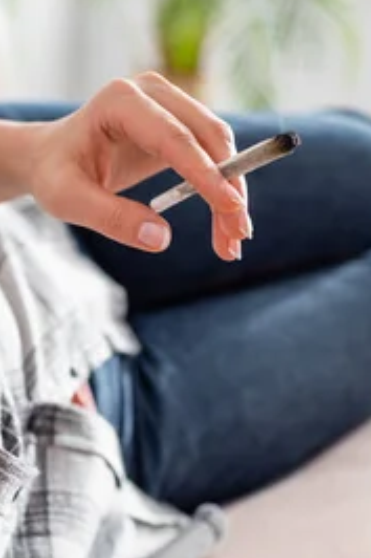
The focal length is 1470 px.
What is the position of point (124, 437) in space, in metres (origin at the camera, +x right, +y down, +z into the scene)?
(-0.04, 0.11, 1.05)

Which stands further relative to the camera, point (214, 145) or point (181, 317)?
point (181, 317)

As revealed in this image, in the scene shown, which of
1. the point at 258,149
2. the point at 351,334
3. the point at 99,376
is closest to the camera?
the point at 258,149

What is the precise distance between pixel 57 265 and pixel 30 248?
4 centimetres

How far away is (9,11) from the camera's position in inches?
114

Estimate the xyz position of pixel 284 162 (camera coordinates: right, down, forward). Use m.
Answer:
(0.08, -0.10, 1.29)

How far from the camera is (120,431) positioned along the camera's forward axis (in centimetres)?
105

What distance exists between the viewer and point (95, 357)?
1030mm

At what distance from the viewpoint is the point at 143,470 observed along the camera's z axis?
3.46 feet

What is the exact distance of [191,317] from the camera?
47.6 inches

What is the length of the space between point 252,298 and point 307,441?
17cm

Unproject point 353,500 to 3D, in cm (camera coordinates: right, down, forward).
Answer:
(11, 15, 100)

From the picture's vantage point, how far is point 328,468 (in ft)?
3.60

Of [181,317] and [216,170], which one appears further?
[181,317]

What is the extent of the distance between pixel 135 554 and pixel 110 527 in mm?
25

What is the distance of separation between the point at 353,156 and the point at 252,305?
203 mm

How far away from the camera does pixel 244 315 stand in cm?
121

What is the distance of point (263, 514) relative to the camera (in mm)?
996

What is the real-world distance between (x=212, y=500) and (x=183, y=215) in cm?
27

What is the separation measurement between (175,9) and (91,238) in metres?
1.71

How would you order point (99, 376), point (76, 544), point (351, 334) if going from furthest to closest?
point (351, 334), point (99, 376), point (76, 544)

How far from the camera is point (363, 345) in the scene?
48.0 inches

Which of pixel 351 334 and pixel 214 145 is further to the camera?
pixel 351 334
